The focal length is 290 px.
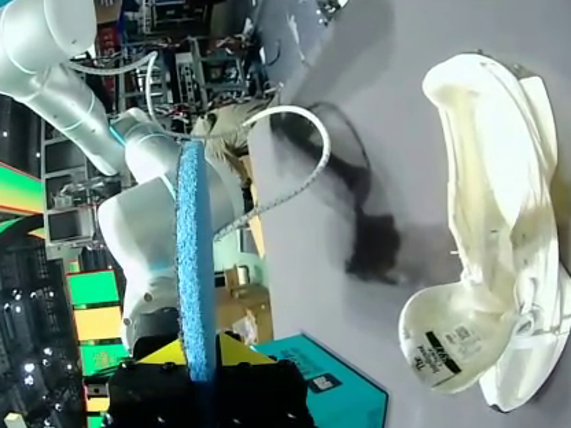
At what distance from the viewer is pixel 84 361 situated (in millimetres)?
5004

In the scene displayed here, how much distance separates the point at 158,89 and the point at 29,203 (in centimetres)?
424.6

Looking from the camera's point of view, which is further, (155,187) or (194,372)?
(155,187)

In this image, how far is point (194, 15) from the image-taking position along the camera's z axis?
3897 mm

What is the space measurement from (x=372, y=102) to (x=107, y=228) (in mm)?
380

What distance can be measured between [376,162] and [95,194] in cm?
220.2

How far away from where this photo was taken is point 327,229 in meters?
0.567

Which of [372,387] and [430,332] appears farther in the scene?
[372,387]

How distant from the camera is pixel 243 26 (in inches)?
109.30

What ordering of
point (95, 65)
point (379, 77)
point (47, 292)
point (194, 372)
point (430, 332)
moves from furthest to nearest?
point (47, 292)
point (95, 65)
point (379, 77)
point (430, 332)
point (194, 372)

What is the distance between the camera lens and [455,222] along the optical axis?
178mm

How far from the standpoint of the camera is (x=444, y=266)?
303 millimetres

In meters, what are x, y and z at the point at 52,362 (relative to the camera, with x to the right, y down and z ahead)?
(-5.143, 3.474, 4.400)

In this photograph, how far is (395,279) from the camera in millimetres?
388

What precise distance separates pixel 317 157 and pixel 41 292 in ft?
23.404

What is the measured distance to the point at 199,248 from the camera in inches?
3.17

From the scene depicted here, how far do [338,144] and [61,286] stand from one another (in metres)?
7.234

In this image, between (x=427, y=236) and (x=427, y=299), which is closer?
(x=427, y=299)

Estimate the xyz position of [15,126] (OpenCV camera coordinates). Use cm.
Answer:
(-559.4, -205.7, 400.7)

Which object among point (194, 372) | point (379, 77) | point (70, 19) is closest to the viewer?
point (194, 372)

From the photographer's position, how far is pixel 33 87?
272 millimetres

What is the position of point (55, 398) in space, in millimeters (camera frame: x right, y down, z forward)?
(-4989, 4303, 4045)

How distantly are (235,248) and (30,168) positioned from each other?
492.3cm
